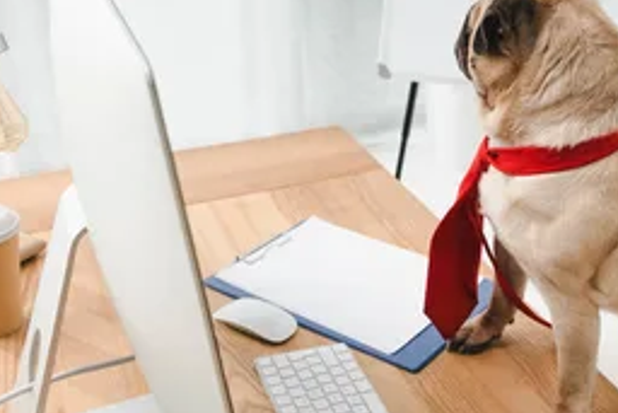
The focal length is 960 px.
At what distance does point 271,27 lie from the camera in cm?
298

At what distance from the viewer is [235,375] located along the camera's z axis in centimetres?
106

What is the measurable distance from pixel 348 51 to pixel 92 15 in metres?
2.49

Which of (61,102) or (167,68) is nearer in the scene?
(61,102)

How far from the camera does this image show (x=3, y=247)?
3.63 feet

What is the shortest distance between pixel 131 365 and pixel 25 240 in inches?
12.3

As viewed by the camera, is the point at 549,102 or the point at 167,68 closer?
the point at 549,102

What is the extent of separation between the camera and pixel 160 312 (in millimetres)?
646

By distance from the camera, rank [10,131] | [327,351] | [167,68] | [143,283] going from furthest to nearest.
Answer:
1. [167,68]
2. [10,131]
3. [327,351]
4. [143,283]

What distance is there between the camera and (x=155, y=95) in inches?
19.5

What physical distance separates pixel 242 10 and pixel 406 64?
0.80 metres

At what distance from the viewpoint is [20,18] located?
2743 mm

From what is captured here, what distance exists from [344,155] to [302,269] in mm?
377

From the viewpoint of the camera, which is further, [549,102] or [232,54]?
[232,54]

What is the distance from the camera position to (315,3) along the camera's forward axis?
3.03m

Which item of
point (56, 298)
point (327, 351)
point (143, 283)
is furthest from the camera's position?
point (327, 351)

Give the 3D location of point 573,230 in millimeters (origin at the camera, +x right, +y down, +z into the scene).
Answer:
(269, 24, 969)

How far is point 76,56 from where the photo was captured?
756mm

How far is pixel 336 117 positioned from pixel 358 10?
1.21 ft

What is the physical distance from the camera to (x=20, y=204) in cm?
148

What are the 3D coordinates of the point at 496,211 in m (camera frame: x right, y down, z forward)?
(0.20, 0.00, 1.04)

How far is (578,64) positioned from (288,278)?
1.56ft

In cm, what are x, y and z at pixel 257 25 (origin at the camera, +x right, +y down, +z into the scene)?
(-16, -56, 296)
